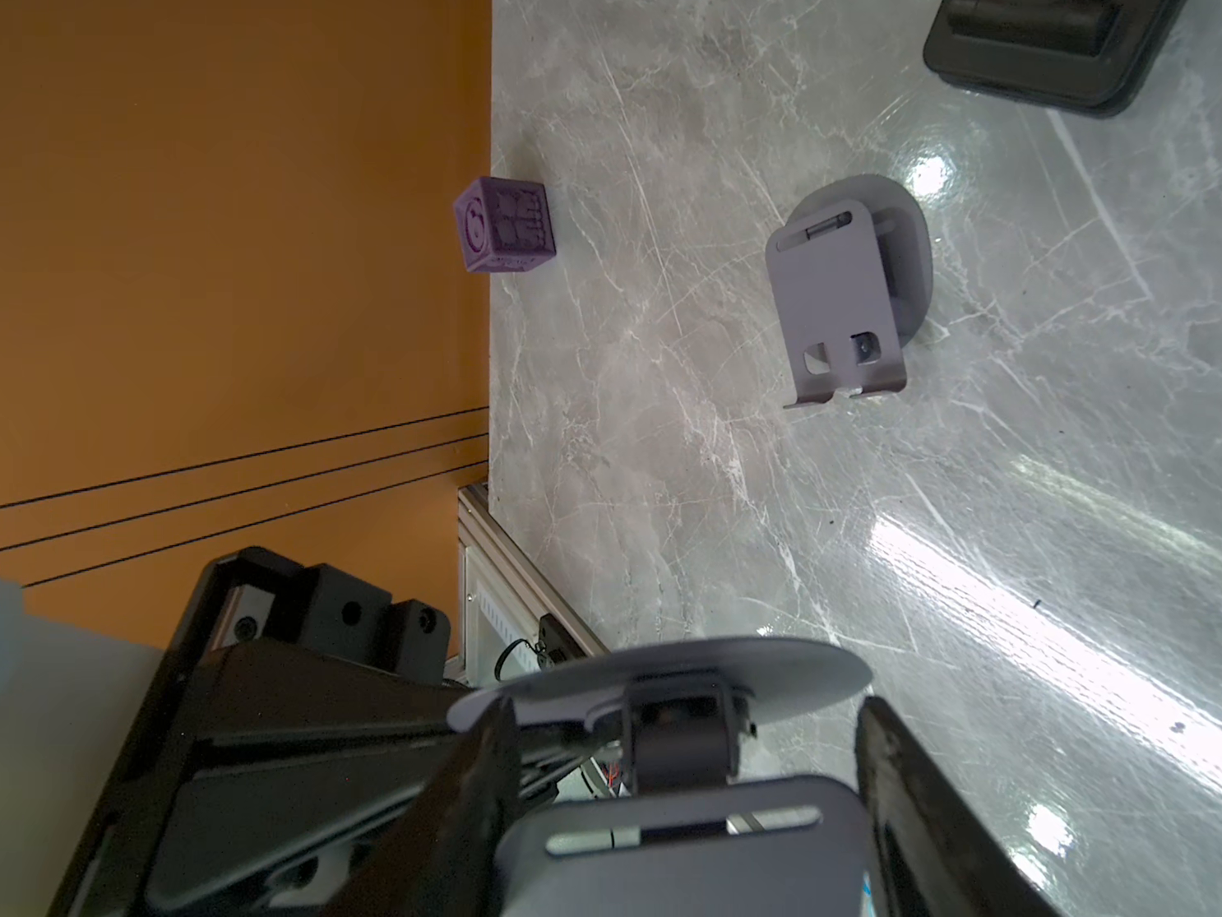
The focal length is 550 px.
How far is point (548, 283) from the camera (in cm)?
47.3
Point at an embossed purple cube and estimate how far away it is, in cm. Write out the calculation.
Pixel: (506, 224)
Opposite edges: (459, 231), (550, 216)
Size in pixels = √((550 - 459)² + (231 - 216)²) = 92 px
True size ≈ 7.4 cm
Distance = focal length × true size / size in pixels = 550 × 7.4 / 92 = 44.2 cm
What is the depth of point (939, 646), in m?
0.28
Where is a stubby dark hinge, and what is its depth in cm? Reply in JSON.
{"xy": [683, 742], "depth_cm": 9.3}
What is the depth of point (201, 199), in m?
0.45
